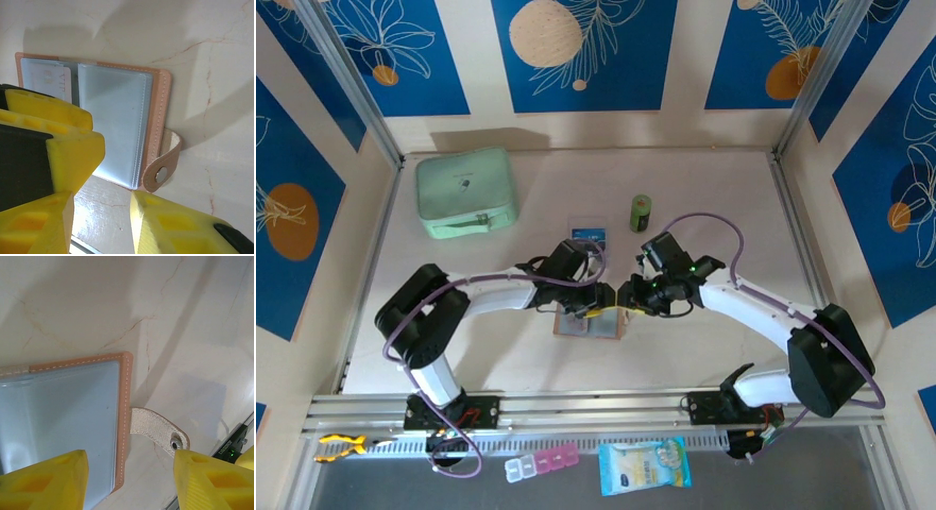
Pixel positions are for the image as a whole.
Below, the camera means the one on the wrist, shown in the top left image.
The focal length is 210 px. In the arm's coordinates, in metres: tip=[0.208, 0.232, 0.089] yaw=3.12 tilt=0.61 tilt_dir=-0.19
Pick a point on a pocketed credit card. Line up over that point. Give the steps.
Pocketed credit card: at (55, 84)
Going straight down, the gripper lands at: (160, 142)
Gap right in the picture ≈ -0.098 m
Gap up in the picture ≈ 0.034 m
Picture right, in the arm's axes = (cos(yaw), sin(yaw)) = (cos(3.12), sin(3.12)) = (-1.000, 0.022)
Picture up, in the arm's axes = (-sin(yaw), cos(yaw)) = (-0.022, -1.000)
Move = gap right * picture right + gap up * picture up = -0.098 * (-1.000, 0.022) + 0.034 * (-0.022, -1.000) = (0.097, -0.036) m
New position = tip + move = (0.208, 0.232) + (0.097, -0.036) = (0.305, 0.196) m
Distance to move = sqrt(0.097^2 + (-0.036)^2) = 0.103 m
Lined up before moving (within 0.02 m)? 0.103 >= 0.02, so no
